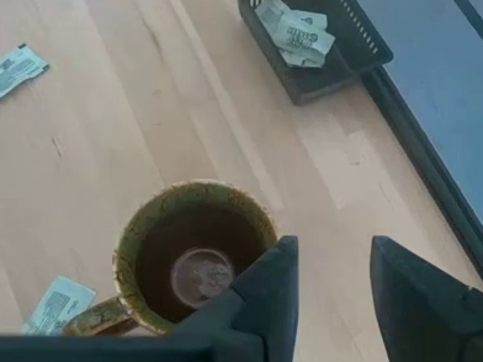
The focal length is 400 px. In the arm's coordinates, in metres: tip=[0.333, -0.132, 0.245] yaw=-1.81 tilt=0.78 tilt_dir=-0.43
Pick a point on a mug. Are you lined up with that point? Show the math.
Mug: pixel (195, 261)
Going straight down, the gripper lands at: (243, 324)
Error right in the picture ~ -0.044 m
Error up in the picture ~ 0.050 m
Picture right, in the arm's axes = (cos(yaw), sin(yaw)) = (cos(-1.81), sin(-1.81)) = (-0.237, -0.972)
Picture up, in the arm's axes = (-sin(yaw), cos(yaw)) = (0.972, -0.237)
Move = error right * picture right + error up * picture up = -0.044 * (-0.237, -0.972) + 0.050 * (0.972, -0.237) = (0.059, 0.031) m
Target = tip + move = (0.333, -0.132) + (0.059, 0.031) = (0.392, -0.101) m
Length of the move = sqrt(0.059**2 + 0.031**2) = 0.067 m
Lined up (within 0.02 m)? 0.067 >= 0.02, so no
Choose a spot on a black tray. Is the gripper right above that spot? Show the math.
Black tray: pixel (319, 63)
Going straight down, the gripper lands at: (243, 324)
Error right in the picture ~ 0.068 m
Error up in the picture ~ 0.271 m
Picture right, in the arm's axes = (cos(yaw), sin(yaw)) = (cos(-1.81), sin(-1.81)) = (-0.237, -0.972)
Picture up, in the arm's axes = (-sin(yaw), cos(yaw)) = (0.972, -0.237)
Move = error right * picture right + error up * picture up = 0.068 * (-0.237, -0.972) + 0.271 * (0.972, -0.237) = (0.247, -0.130) m
Target = tip + move = (0.333, -0.132) + (0.247, -0.130) = (0.580, -0.262) m
Length of the move = sqrt(0.247**2 + (-0.130)**2) = 0.279 m
Lined up (within 0.02 m)? 0.279 >= 0.02, so no
